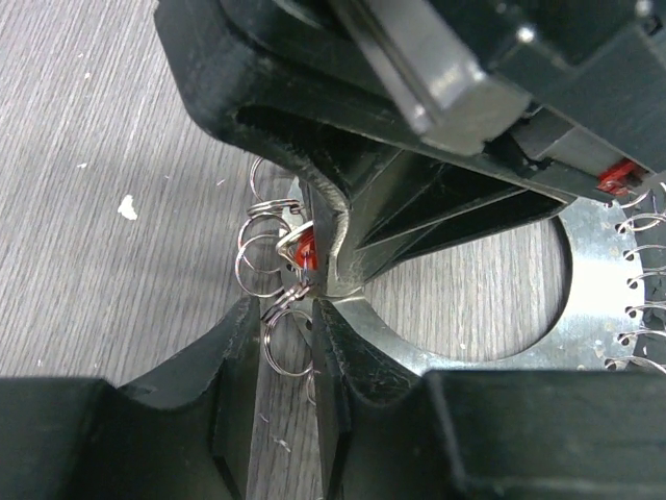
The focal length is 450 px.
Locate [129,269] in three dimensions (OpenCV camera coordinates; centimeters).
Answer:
(-7.5, 0.7, 15.9)

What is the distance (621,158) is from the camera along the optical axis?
0.090 m

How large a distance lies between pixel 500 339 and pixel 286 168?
134 millimetres

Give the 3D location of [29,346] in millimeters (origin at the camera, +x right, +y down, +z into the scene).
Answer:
(-105, 33, 145)

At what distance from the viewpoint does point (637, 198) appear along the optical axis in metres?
0.198

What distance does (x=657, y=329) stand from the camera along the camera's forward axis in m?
0.180

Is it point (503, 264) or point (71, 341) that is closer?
point (71, 341)

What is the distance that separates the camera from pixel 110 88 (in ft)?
0.606

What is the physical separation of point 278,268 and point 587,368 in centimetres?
11.8

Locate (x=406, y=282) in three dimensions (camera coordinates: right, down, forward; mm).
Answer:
(27, 12, 173)

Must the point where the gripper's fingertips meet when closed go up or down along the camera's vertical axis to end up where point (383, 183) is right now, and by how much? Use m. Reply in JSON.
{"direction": "up", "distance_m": 0.034}

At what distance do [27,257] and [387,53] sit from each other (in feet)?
0.545

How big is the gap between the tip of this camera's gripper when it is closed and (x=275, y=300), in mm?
16

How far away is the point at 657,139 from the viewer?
0.074 metres

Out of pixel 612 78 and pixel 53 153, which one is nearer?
pixel 612 78

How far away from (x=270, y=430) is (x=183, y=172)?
10.3 centimetres

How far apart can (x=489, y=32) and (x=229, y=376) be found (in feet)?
0.220

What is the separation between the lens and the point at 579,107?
0.183 feet

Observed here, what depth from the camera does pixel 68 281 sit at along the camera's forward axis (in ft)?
0.507

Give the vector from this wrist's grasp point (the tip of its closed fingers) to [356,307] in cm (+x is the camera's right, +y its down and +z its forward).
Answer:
(2.4, 0.2, 1.7)

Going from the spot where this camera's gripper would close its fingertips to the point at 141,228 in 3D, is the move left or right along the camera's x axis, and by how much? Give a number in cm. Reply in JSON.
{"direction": "left", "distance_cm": 5.7}

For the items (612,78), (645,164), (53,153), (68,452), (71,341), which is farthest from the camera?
(53,153)

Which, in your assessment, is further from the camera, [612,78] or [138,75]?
[138,75]

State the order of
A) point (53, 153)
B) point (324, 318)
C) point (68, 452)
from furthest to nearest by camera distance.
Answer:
point (53, 153)
point (324, 318)
point (68, 452)

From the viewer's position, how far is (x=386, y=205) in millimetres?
113

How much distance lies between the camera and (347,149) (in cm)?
7.5

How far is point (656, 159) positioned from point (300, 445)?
0.123 metres
